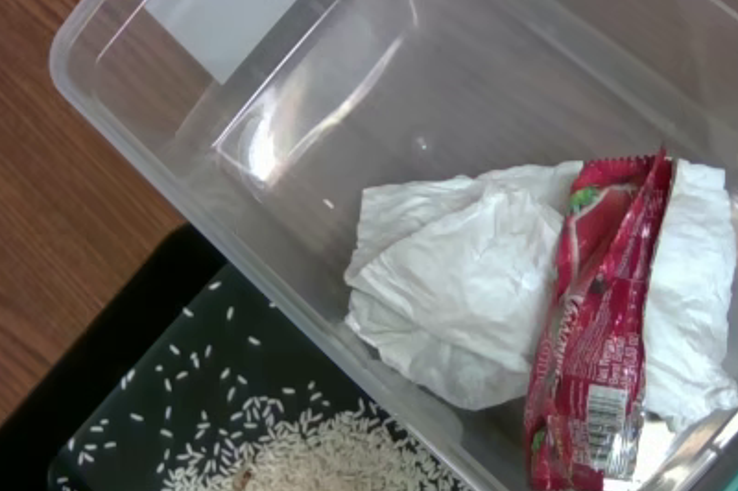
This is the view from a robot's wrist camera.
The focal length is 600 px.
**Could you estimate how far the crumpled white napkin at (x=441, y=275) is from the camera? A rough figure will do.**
around 24 cm

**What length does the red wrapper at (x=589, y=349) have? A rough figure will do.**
around 13 cm

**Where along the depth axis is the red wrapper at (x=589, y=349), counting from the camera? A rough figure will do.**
around 24 cm

